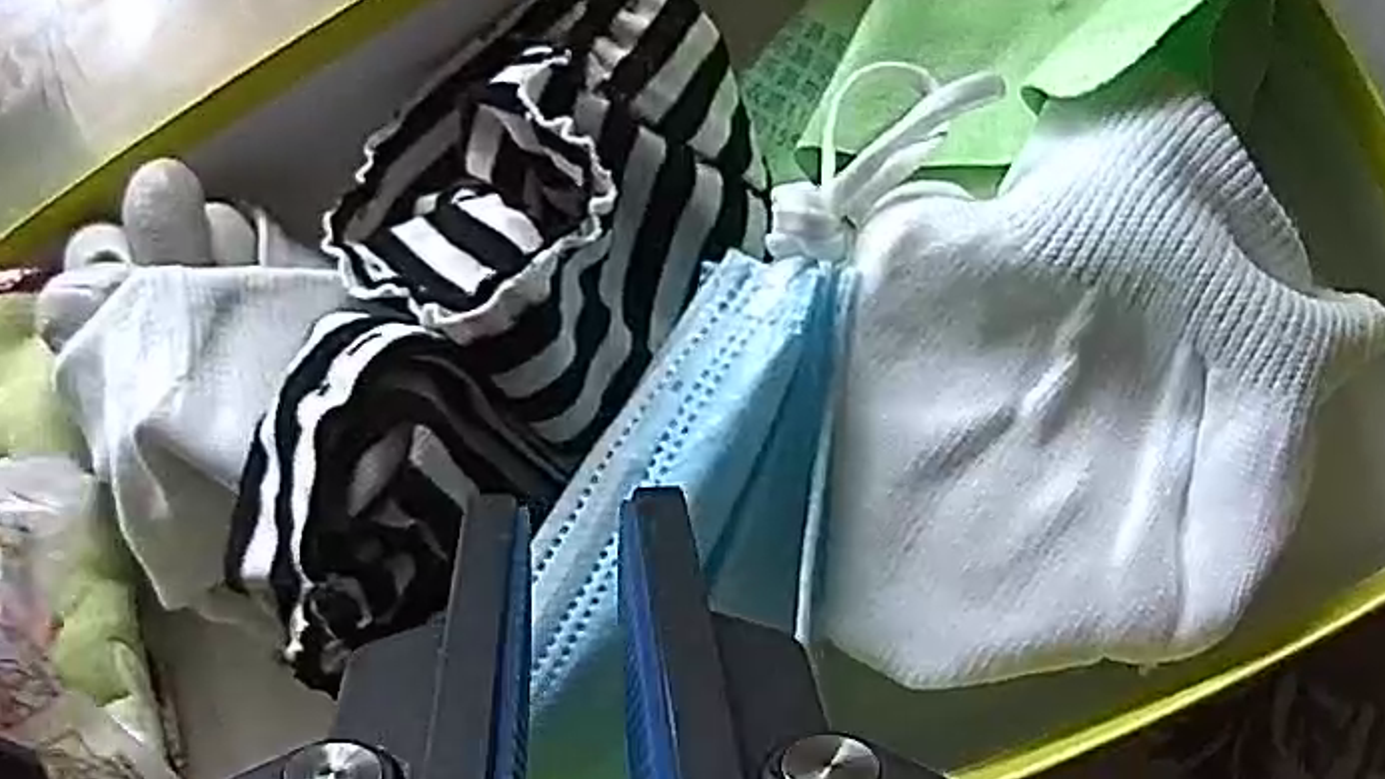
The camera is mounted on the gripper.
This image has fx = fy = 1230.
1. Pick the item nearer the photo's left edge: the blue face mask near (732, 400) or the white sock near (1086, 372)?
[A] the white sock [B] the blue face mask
B
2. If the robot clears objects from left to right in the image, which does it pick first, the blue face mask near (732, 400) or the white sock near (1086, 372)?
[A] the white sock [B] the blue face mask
B
